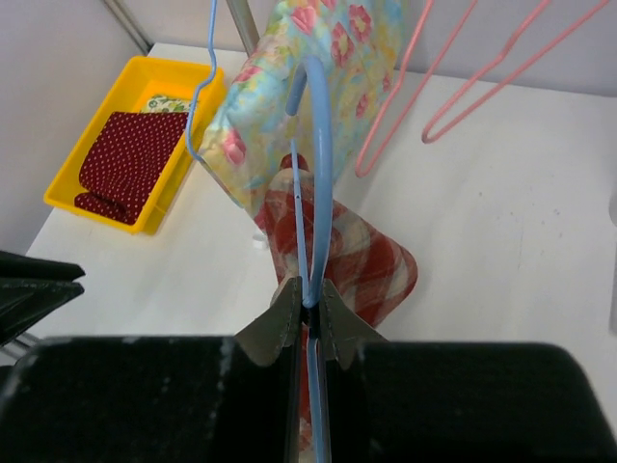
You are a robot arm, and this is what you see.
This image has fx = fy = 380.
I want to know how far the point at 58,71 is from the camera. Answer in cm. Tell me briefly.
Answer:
80.3 cm, roughly.
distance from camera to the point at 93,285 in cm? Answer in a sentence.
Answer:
The depth is 71.6 cm.
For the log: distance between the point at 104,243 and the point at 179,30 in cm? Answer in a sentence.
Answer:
I'd say 53.8 cm.
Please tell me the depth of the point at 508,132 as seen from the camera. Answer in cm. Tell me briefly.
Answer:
64.4 cm.
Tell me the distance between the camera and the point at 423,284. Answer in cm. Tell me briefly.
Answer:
Close to 58.1 cm.
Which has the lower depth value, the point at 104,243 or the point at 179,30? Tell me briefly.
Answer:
Closer: the point at 104,243
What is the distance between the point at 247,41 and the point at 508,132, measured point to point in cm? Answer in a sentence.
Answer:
The distance is about 47.3 cm.
